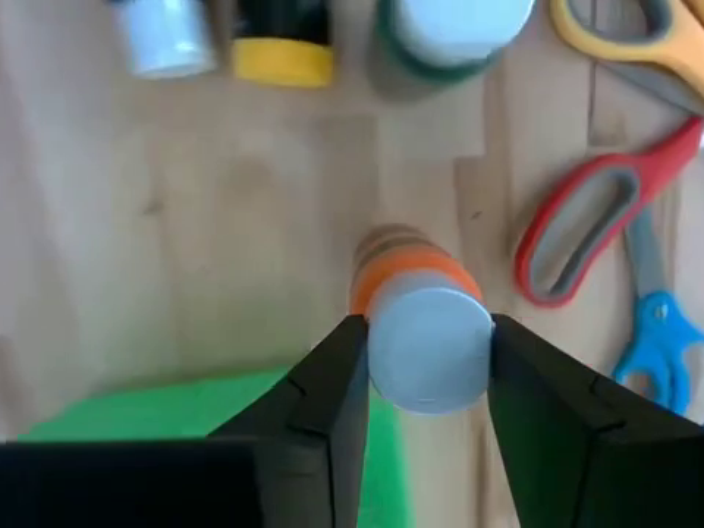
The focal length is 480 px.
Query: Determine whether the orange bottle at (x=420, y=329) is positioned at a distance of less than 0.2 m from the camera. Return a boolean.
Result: True
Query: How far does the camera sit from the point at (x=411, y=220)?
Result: Around 0.201 m
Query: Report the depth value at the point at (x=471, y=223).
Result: Around 0.202 m
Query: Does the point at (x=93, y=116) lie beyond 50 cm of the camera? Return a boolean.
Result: False
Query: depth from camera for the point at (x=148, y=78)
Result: Around 0.188 m
